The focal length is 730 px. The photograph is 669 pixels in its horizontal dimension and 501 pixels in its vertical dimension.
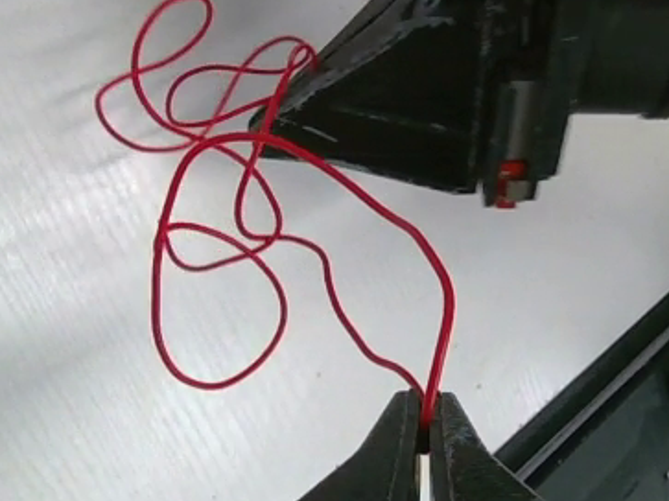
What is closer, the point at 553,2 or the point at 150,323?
the point at 553,2

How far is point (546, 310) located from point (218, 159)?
8.48 inches

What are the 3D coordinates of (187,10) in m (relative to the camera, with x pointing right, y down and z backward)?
(-0.055, -0.092, -0.298)

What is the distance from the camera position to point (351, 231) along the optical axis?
33.9cm

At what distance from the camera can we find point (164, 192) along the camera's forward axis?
0.29 meters

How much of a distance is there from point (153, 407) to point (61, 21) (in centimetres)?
14.3

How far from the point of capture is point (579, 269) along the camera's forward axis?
0.43 metres

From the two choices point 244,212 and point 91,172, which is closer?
point 91,172

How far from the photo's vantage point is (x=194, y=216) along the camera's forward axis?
0.30 m

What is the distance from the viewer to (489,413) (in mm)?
389

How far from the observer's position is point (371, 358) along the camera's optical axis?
1.126 ft

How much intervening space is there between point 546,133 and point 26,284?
0.18 meters

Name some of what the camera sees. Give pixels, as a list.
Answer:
- cables (266, 144)

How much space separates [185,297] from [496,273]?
0.17 metres

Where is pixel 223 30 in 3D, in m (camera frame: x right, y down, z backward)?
(-0.043, -0.087, -0.306)

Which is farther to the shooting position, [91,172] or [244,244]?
[244,244]

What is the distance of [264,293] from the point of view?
1.032 feet

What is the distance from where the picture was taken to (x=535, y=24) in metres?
0.20
